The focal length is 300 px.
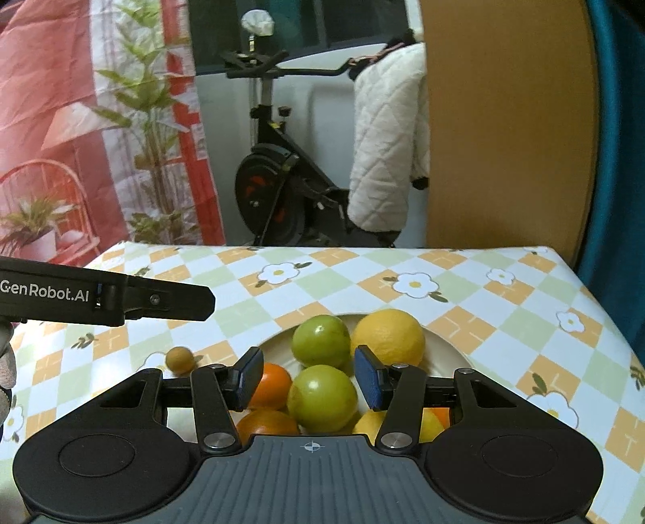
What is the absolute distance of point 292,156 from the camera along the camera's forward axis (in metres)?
1.11

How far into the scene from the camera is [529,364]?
216 mm

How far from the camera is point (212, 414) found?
68 millimetres

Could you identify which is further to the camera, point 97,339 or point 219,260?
point 219,260

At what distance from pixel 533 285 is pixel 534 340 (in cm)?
11.0

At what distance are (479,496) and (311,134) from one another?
1.50 meters

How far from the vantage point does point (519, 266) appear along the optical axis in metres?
0.35

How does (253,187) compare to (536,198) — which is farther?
(253,187)

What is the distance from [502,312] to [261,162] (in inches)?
45.31

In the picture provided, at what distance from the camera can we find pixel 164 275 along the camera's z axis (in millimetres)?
441

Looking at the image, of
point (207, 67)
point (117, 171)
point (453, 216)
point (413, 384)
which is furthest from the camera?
point (207, 67)

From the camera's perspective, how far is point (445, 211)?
52.7cm

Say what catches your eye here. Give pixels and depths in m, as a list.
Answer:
- yellow lemon (389, 337): 0.202 m
- white quilted jacket (387, 141): 0.637 m
- wooden board (508, 121): 0.357 m
- cream plate (448, 347): 0.222 m
- checked flower tablecloth (504, 323): 0.268 m
- exercise bike (274, 194): 1.241 m

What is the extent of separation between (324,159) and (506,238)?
1070mm

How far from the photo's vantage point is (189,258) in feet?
1.58

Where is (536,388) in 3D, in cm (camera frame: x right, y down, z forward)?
(19.5, 9.1, 19.3)

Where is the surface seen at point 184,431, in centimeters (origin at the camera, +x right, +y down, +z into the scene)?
(-9.8, 11.6, 20.1)

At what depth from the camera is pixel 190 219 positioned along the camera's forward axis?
108.1cm
